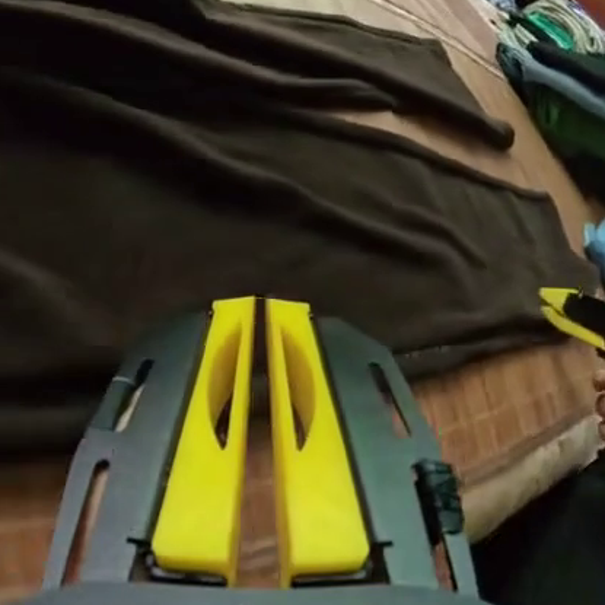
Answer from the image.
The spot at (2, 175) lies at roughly 0.175 m from the camera.
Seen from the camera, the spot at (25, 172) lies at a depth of 0.184 m.
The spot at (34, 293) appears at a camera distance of 0.163 m.
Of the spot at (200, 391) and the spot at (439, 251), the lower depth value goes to the spot at (200, 391).
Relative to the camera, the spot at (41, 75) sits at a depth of 0.194 m.
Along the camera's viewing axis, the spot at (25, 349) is 0.152 m out.
